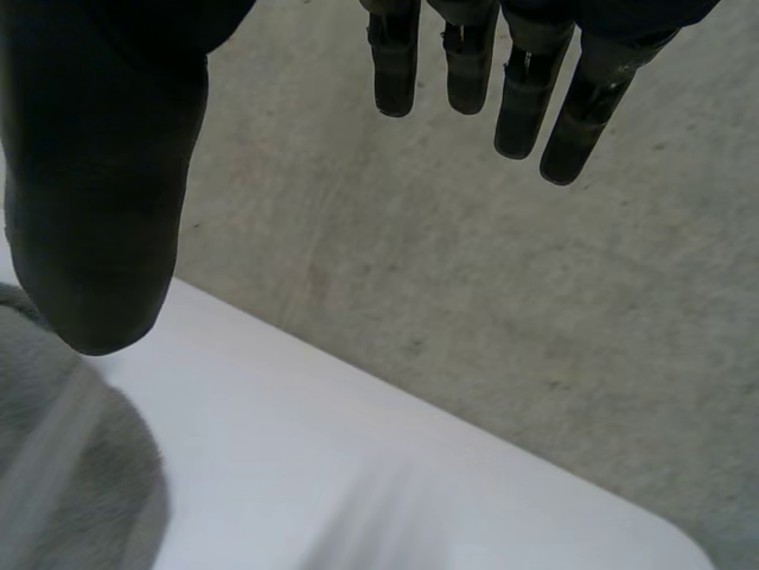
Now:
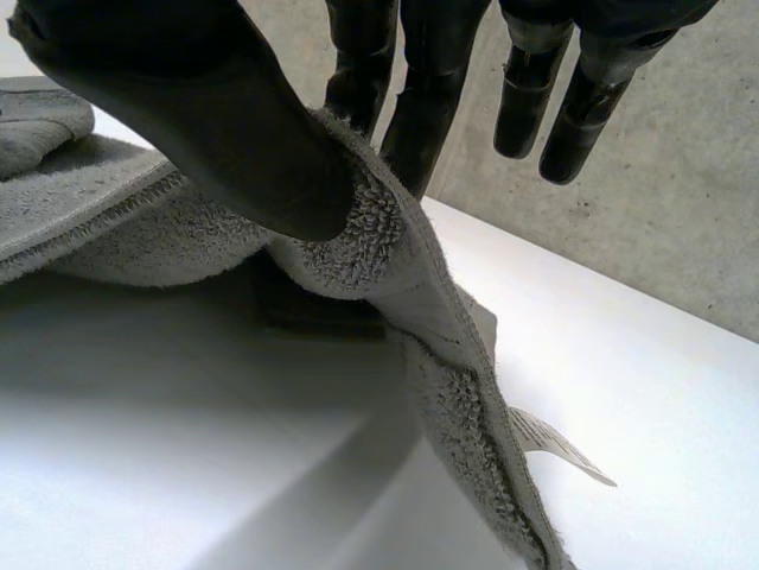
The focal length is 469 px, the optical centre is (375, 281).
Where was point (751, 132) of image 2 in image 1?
[535, 293]
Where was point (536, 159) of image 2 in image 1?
[373, 300]
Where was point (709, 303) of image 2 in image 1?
[518, 430]
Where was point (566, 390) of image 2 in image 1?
out of view
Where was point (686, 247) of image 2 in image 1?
[497, 383]
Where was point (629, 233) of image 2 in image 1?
[452, 369]
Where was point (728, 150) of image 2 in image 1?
[521, 305]
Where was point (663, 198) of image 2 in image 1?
[477, 341]
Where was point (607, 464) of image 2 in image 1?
out of view
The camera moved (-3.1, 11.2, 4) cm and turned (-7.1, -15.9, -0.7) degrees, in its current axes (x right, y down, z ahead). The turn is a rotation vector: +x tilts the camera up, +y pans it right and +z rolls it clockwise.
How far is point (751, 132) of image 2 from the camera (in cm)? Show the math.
In image 1: (535, 293)
Lens distortion: small
With the camera's turn undone = (535, 293) rotated by (7.1, 15.9, 0.7) degrees = (702, 235)
Shift in y = 235 - 132 = 103 px
Pixels from centre = 235 - 281 = -46 px
Depth = (focal length · move down - pixels from centre · move ahead) / shift = (469 · 11.2 - (-46) · 4) / 103 = (5252.8 - (-184)) / 103 = 5436.8 / 103 = 52.8 cm
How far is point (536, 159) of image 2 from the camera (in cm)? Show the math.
In image 1: (373, 300)
Lens distortion: small
With the camera's turn undone = (373, 300) rotated by (7.1, 15.9, 0.7) degrees = (507, 242)
Shift in y = 242 - 159 = 83 px
Pixels from centre = 242 - 281 = -39 px
Depth = (focal length · move down - pixels from centre · move ahead) / shift = (469 · 11.2 - (-39) · 4) / 83 = (5252.8 - (-156)) / 83 = 5408.8 / 83 = 65.2 cm
